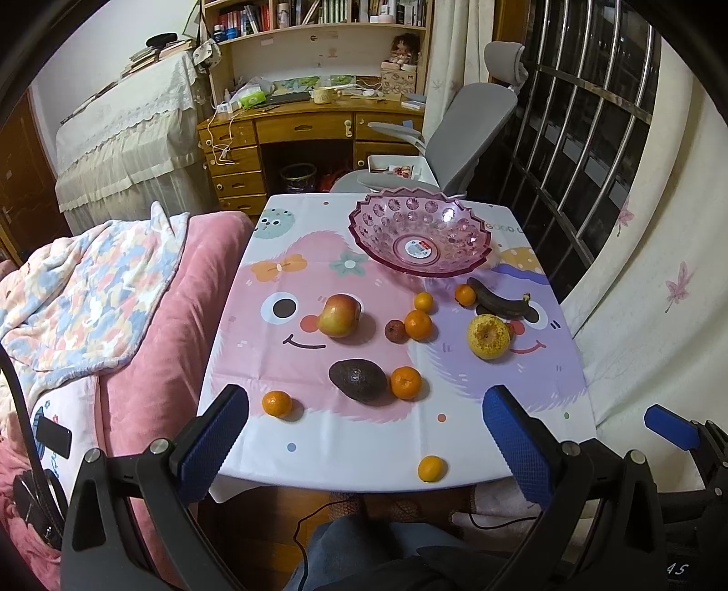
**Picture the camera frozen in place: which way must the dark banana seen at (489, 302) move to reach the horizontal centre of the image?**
Left

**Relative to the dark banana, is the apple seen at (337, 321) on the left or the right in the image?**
Left

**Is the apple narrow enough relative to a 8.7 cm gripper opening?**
Yes

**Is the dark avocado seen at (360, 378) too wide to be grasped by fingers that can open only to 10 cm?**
No

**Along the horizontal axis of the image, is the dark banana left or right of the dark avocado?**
Right

